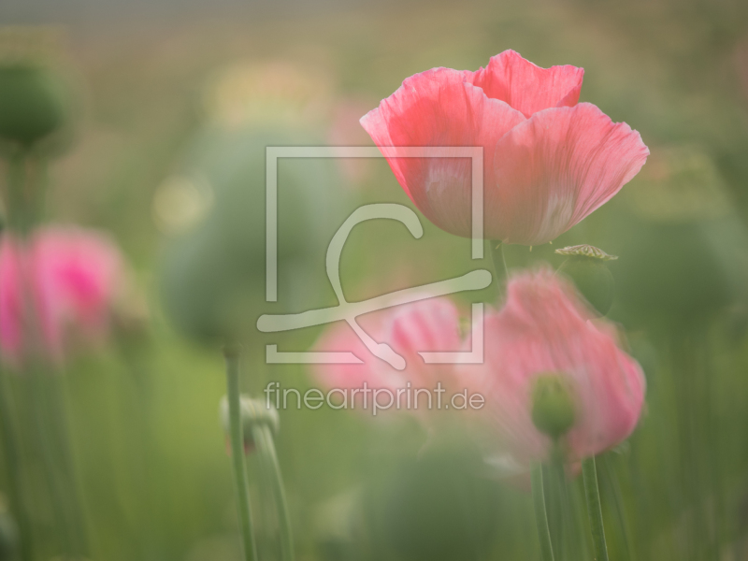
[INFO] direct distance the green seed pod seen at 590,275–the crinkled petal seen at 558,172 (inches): 1.5
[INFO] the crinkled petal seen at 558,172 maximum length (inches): 2.4
